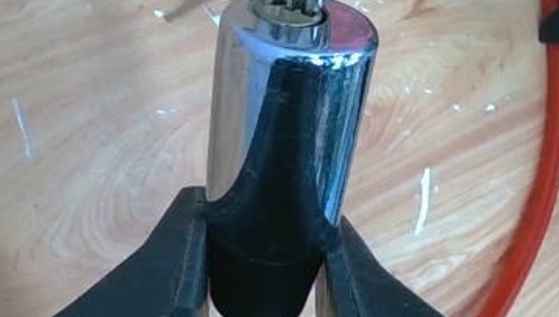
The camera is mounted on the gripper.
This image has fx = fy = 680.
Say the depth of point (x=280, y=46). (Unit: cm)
Point (x=280, y=46) sits about 9.6 centimetres away.
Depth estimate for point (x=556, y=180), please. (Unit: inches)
I'd estimate 15.3 inches.
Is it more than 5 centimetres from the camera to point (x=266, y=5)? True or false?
true
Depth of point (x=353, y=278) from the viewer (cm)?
The depth is 10.2 centimetres.
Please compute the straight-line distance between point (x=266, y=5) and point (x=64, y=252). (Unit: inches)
7.0 inches
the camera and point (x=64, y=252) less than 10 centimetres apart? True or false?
false
